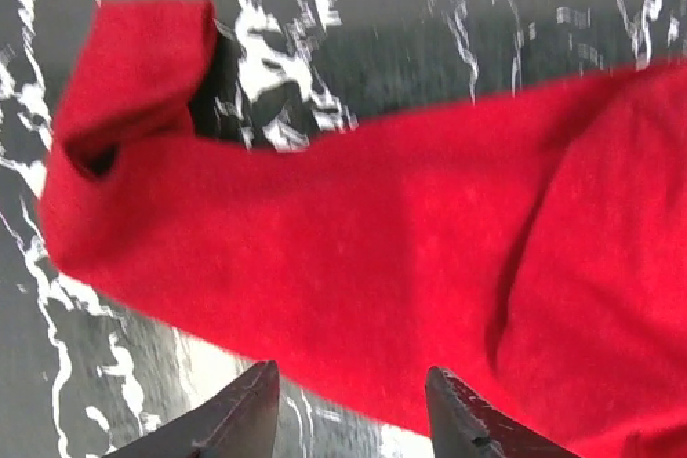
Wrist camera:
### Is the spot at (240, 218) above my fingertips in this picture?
Yes.

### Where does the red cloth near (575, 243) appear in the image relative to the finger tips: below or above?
In the image, the red cloth near (575, 243) is above the finger tips.

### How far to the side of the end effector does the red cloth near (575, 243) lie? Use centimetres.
The arm's lateral step to align the jaws with the red cloth is 8.0 cm right.

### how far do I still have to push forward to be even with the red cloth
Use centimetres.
Along where the gripper points, the separation between its tips and the red cloth is 6.3 cm.

